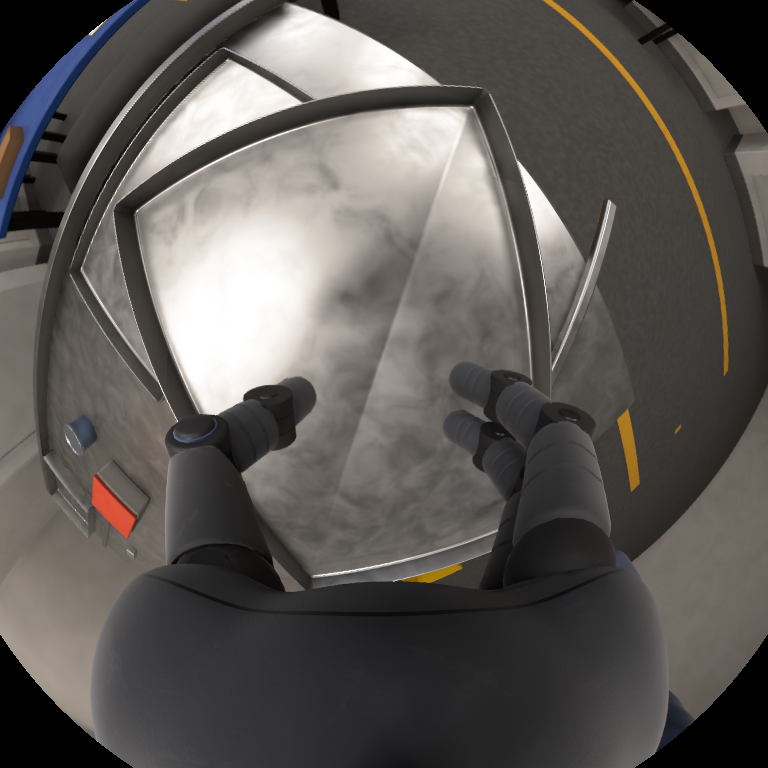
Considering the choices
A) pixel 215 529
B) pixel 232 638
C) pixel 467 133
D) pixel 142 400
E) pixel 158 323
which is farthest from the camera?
pixel 142 400

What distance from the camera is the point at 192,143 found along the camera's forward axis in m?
0.222

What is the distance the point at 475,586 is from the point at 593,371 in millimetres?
2723

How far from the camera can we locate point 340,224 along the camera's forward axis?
0.256 meters

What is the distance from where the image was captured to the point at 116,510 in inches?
15.81

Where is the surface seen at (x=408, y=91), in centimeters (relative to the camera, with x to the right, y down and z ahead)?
(2.6, -31.2, 17.4)

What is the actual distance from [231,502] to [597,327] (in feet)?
1.593

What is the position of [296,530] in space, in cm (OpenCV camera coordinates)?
(-14.6, 24.5, 40.1)

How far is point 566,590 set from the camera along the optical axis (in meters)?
0.026

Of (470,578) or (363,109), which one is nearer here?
(363,109)

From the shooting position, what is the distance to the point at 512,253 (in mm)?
284

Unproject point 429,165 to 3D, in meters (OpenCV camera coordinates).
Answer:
(0.051, -0.244, 0.238)

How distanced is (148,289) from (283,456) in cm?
28.7

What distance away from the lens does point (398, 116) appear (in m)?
0.211

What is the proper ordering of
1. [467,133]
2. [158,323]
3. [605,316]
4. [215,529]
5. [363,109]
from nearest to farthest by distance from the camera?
[215,529] → [363,109] → [467,133] → [158,323] → [605,316]

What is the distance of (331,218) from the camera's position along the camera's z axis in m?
0.252

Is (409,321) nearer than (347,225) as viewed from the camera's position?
No

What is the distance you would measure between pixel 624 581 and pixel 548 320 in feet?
1.027

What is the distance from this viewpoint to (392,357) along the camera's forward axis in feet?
1.034

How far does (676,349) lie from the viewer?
1.213 meters

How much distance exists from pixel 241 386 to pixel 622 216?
1.883m

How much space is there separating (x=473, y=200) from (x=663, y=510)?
442.4 centimetres
